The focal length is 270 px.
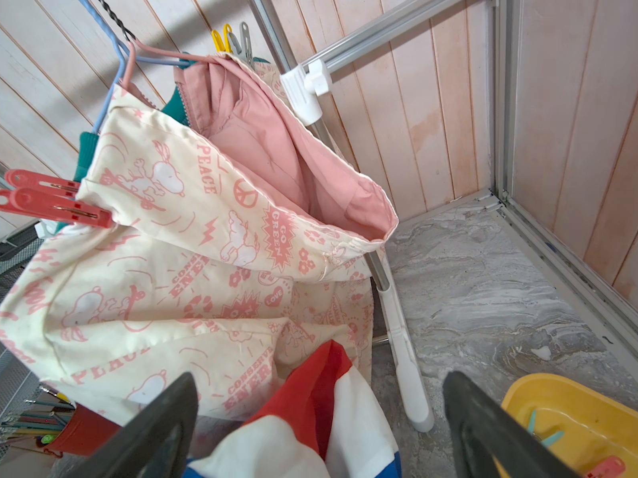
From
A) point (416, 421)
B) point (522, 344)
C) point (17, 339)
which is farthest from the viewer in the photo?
point (522, 344)

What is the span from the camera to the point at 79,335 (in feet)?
0.62

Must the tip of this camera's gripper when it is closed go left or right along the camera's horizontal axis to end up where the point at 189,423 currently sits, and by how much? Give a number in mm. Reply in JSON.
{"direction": "left", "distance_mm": 45}

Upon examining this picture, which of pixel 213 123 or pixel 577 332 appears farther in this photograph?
pixel 577 332

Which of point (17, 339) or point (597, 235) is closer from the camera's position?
point (17, 339)

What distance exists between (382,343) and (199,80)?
0.44 meters

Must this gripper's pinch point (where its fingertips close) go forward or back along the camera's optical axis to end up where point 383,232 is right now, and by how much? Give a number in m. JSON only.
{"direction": "forward", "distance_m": 0.171}

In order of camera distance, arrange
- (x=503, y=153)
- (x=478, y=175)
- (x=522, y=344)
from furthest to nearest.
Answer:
(x=478, y=175) > (x=503, y=153) > (x=522, y=344)

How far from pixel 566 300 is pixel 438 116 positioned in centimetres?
36.6

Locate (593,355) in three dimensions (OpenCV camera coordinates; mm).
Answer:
(364, 145, 350)

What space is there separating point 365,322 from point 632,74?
46.4cm

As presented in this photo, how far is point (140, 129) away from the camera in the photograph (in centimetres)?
22.1

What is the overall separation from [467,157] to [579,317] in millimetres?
335

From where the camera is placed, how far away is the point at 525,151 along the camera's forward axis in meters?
0.49

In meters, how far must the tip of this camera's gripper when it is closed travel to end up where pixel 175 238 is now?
0.19

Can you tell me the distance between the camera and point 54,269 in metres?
0.19

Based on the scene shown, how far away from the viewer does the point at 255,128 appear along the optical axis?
0.31 m

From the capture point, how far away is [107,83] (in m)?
0.47

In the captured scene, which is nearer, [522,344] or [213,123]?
[213,123]

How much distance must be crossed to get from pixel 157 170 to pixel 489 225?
0.58 m

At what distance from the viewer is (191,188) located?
0.25m

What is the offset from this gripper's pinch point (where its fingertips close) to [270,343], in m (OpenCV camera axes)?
(-0.052, 0.050, 0.179)

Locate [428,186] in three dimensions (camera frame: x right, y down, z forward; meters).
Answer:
(0.254, -0.114, 0.611)

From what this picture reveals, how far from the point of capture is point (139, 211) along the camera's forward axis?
8.24 inches

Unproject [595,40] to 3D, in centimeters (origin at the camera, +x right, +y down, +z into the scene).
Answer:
(33.2, -22.1, 31.1)

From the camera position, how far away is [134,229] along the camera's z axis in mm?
222

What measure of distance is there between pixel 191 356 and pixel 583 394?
16.19 inches
